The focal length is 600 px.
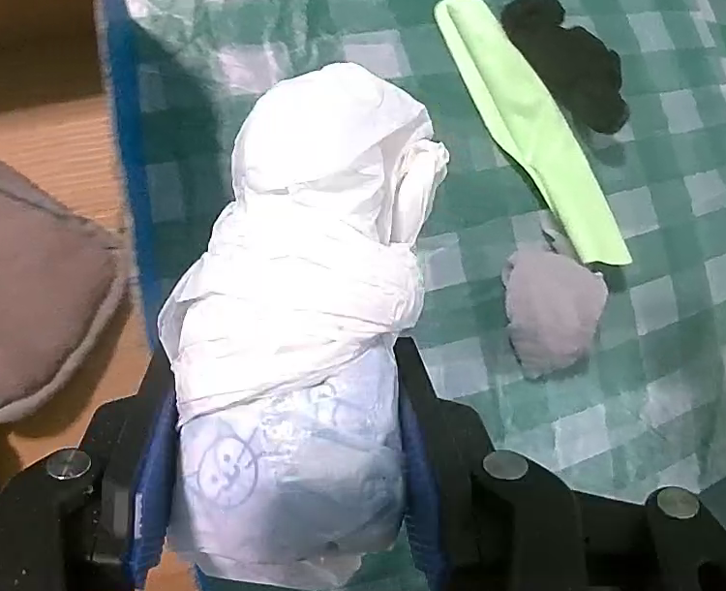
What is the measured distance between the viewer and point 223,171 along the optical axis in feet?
0.96

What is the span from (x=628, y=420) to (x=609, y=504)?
28.5cm

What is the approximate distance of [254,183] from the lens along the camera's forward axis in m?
0.10

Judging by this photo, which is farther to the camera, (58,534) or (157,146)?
(157,146)

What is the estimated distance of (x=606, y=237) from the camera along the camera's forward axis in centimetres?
30.0

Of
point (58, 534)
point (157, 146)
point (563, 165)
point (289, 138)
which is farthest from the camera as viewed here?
point (563, 165)

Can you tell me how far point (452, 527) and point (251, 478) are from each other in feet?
0.10

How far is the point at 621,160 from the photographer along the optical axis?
0.34 metres

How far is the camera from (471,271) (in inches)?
12.49

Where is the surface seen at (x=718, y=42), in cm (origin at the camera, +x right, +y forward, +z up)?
(28.5, 37.1, 17.9)

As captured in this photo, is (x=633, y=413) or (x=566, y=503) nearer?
(x=566, y=503)

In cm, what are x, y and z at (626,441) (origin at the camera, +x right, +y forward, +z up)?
(16.2, 33.3, -9.3)

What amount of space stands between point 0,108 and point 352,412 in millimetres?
285

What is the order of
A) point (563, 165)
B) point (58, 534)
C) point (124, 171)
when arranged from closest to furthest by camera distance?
1. point (58, 534)
2. point (124, 171)
3. point (563, 165)

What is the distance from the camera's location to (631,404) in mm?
334

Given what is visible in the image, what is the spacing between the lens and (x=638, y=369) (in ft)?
1.10

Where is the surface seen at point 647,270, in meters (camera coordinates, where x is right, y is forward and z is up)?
(0.178, 0.341, 0.009)

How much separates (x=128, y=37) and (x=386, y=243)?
22.1cm

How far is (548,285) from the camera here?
0.940 feet

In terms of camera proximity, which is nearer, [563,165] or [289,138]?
[289,138]

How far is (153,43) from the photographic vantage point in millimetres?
287

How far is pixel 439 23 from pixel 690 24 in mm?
214

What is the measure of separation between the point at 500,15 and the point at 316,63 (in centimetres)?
11.8
